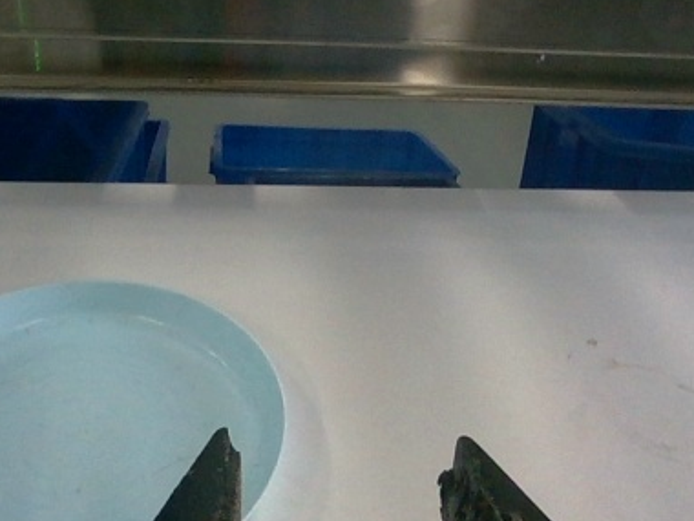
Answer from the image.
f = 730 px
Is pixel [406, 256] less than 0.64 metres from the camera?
yes

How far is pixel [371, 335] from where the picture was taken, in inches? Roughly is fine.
16 inches

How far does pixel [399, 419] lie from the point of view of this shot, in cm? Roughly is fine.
35 centimetres

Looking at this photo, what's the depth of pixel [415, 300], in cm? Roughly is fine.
44 centimetres

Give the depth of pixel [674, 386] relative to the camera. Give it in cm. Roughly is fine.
40 centimetres

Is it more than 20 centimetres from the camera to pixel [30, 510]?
yes

